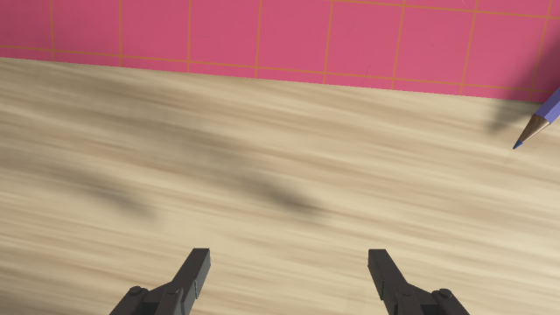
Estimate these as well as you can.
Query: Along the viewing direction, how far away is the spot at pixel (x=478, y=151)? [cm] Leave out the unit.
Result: 18.0
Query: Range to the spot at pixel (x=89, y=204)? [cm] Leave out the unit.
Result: 19.1
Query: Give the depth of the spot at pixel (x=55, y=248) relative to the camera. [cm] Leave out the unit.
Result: 19.7
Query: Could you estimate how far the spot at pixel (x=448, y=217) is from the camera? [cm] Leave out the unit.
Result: 18.7
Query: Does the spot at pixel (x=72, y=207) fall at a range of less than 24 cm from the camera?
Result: Yes
